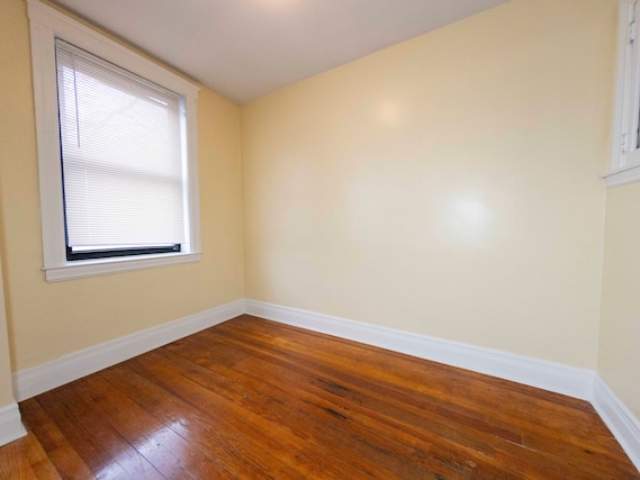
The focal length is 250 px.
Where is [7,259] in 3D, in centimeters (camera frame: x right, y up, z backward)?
(-188, -12, -163)

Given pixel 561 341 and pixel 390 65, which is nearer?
pixel 561 341

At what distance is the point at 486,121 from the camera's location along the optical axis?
5.45ft

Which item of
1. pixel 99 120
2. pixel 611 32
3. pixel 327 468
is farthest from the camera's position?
pixel 99 120

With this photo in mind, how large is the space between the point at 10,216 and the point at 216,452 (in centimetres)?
185

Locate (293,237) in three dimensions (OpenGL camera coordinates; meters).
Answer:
(-0.28, 0.02, -2.72)

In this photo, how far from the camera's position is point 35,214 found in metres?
1.72

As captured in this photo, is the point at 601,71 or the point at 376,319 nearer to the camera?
the point at 601,71

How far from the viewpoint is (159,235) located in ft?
7.89

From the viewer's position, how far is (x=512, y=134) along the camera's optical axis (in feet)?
5.19

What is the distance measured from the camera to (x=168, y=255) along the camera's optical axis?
2425 mm

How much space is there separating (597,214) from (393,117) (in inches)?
59.6

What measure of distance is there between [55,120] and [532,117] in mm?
3145

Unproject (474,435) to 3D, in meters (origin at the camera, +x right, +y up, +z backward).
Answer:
(0.80, -1.01, -1.23)

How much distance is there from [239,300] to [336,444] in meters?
2.19

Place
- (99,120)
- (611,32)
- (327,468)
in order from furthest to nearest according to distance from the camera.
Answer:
(99,120)
(611,32)
(327,468)

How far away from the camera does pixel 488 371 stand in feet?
5.66

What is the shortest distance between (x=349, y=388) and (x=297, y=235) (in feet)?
5.02

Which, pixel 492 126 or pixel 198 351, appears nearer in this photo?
pixel 492 126

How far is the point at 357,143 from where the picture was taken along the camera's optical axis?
7.31ft

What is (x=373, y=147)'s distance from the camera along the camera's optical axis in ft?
7.01

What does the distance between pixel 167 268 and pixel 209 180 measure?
1.00m

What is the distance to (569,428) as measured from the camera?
123 centimetres
